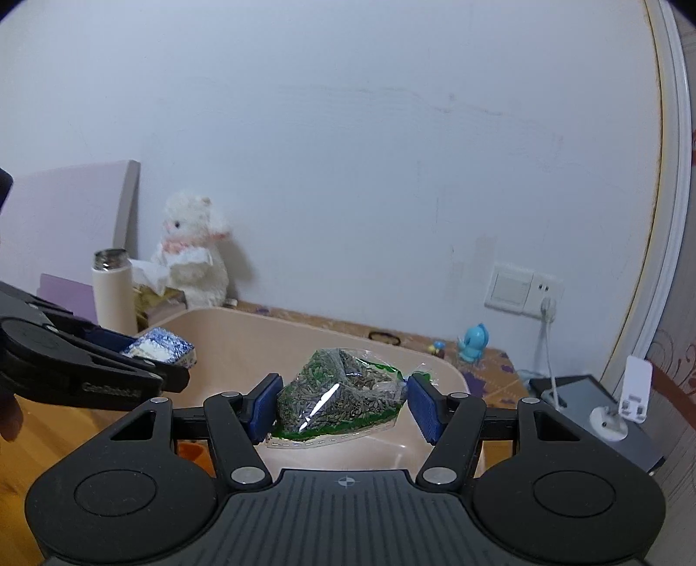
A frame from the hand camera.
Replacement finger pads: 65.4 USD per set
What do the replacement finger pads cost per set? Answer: The replacement finger pads cost 65.4 USD per set.
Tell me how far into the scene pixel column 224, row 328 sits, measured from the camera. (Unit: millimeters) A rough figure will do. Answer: 349
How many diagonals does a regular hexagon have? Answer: A regular hexagon has 9 diagonals.
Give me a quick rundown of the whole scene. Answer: A black gripper with blue finger pads holds a clear packet with dark, dried-looking contents and green edging in front of a large beige tub on a table. Behind it are a white plush toy, a pale bottle with a metallic lid and a small blue figurine against a plain pale wall. Another gripper reaches in from the left with a blue and white packet, and a white device is plugged in on the right.
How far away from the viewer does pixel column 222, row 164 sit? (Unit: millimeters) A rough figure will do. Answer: 579
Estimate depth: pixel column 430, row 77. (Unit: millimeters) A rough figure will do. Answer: 475
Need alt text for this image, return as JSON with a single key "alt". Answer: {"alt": "Robot gripper with blue finger pads holding a clear packet in front of a beige tub, with a second gripper at left"}
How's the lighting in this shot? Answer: Dim and cool, fairly even
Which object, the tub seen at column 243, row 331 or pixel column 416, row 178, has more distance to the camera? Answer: pixel column 416, row 178
